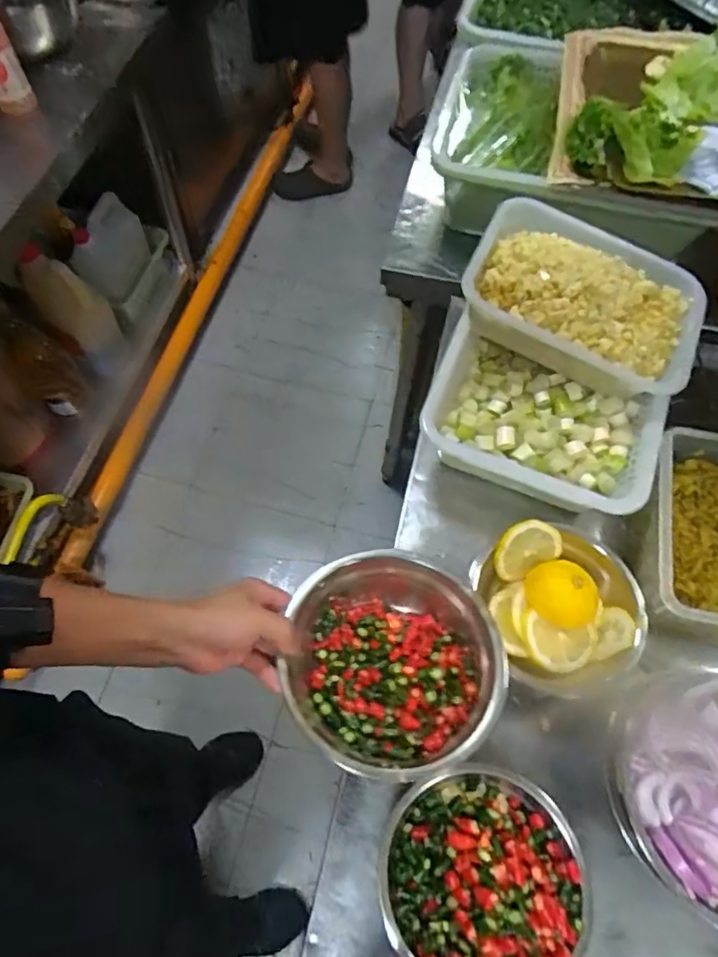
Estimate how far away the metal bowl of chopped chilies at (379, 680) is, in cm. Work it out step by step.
Endpoints: (392, 550), (392, 781)
True span ≈ 20.8 cm
Span in the image = 781 - 550 = 231 px
Focal length ≈ 580 px
Distance from the camera = focal length * true span / span in the image = 580 * 20.8 / 231 = 52.2 cm
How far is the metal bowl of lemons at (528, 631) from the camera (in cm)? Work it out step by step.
Endpoints: (526, 519), (601, 691)
True span ≈ 18.8 cm
Span in the image = sqrt((601 - 526)^2 + (691 - 519)^2) = 188 px
Distance from the camera = focal length * true span / span in the image = 580 * 18.8 / 188 = 58.0 cm
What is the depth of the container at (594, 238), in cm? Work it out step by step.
Endpoints: (473, 252), (695, 354)
True span ≈ 27.4 cm
Span in the image = sqrt((695 - 473)^2 + (354 - 252)^2) = 244 px
Distance from the camera = focal length * true span / span in the image = 580 * 27.4 / 244 = 65.1 cm
